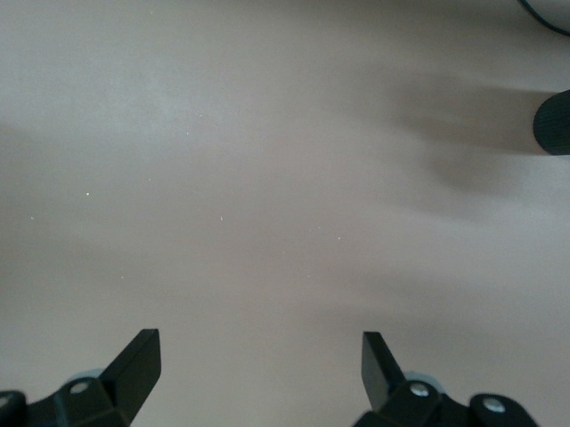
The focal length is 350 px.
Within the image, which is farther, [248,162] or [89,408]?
[248,162]

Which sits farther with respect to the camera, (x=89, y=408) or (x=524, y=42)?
(x=524, y=42)

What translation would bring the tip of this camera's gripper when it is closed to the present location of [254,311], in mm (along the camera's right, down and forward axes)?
(-44, 102, 410)

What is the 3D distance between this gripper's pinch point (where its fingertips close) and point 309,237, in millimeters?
395

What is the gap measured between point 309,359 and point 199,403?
0.689 ft

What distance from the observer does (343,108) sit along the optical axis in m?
0.528

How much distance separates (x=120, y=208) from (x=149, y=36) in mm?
273

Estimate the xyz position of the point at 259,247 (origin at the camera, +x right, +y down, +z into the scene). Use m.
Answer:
(-0.045, 0.053, 0.560)

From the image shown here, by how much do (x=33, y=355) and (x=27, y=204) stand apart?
0.871 feet

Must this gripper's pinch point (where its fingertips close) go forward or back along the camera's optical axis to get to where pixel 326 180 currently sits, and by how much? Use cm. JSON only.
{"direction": "forward", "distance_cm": 37.9}

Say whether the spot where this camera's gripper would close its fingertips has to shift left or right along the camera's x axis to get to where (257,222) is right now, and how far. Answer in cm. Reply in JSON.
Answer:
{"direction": "left", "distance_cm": 3.6}

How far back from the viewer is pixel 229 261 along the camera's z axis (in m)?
0.564

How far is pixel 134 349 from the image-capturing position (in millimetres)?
129

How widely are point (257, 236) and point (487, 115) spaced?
40.2cm

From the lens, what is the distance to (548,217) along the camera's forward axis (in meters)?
0.540

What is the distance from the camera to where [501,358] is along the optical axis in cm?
57.2

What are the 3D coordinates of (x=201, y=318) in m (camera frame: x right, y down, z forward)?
(-0.144, 0.175, 0.578)

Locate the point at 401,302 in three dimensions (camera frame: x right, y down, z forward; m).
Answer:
(0.187, 0.143, 0.565)

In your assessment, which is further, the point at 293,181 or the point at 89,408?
the point at 293,181

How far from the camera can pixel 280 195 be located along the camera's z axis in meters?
0.548

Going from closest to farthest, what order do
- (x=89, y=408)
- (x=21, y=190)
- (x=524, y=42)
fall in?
(x=89, y=408)
(x=524, y=42)
(x=21, y=190)

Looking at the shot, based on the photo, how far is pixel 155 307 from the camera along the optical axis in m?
0.578

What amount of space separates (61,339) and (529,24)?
0.903 m

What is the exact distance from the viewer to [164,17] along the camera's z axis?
0.518 m

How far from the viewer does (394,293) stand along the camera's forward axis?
1.847 ft

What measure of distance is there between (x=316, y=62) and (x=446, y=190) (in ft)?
0.929

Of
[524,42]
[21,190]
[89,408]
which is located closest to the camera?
[89,408]
